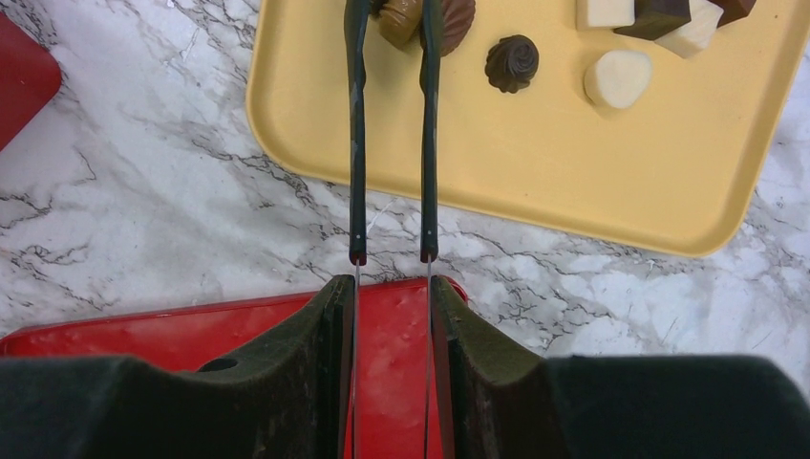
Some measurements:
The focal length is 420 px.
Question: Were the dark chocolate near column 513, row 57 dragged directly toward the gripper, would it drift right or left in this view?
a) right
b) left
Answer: b

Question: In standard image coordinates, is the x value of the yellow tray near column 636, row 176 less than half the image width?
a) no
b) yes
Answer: a

